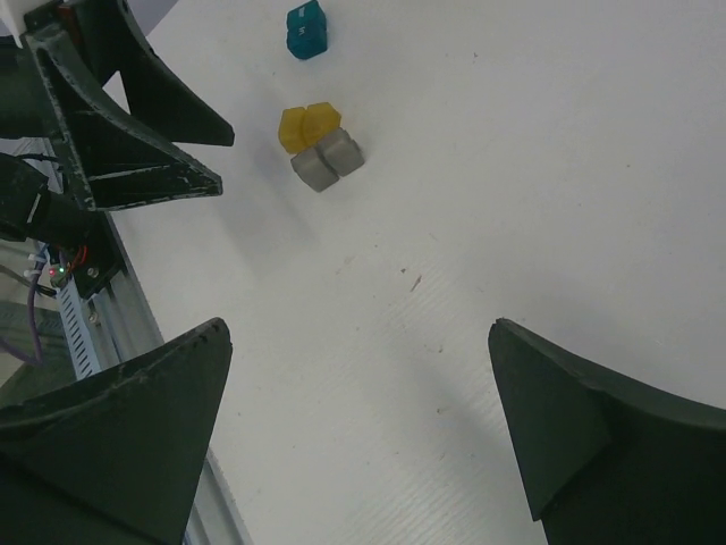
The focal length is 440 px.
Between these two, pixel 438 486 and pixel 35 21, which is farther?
pixel 438 486

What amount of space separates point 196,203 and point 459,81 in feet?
1.009

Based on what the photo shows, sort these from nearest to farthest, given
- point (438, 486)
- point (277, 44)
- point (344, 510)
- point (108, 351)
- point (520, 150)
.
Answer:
point (438, 486) → point (344, 510) → point (520, 150) → point (108, 351) → point (277, 44)

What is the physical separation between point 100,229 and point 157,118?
0.276 m

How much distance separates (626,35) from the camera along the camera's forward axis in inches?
13.37

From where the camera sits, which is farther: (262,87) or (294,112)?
(262,87)

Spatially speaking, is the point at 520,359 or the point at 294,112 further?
the point at 294,112

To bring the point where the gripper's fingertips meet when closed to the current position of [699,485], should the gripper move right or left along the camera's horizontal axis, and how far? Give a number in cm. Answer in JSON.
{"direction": "right", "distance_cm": 4.6}

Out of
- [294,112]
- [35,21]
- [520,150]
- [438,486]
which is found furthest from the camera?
[294,112]

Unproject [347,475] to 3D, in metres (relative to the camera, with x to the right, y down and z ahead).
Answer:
(-0.013, 0.149, 0.329)

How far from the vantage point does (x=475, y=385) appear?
0.309 meters

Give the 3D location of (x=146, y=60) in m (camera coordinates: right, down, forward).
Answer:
(-0.158, -0.156, 0.317)

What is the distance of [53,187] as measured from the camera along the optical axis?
64.0 cm

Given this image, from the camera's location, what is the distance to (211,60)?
0.572 meters

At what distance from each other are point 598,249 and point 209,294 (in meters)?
0.350

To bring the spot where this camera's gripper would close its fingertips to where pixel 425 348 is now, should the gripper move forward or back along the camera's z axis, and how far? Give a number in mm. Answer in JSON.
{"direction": "forward", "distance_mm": 183}

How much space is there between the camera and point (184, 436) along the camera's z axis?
0.111m

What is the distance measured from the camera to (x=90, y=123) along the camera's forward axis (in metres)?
0.248

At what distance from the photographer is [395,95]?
420 millimetres

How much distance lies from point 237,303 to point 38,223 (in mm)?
279

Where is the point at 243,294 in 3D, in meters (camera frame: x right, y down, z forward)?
(-0.117, 0.018, 0.426)

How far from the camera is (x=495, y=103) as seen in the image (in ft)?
1.218

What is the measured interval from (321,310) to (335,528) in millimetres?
167

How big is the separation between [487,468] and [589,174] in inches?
8.64

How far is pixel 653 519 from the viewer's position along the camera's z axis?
0.069 meters

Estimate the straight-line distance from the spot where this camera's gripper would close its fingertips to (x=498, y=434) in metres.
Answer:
0.191

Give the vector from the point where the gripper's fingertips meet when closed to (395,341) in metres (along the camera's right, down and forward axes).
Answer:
(0.025, 0.033, 0.195)
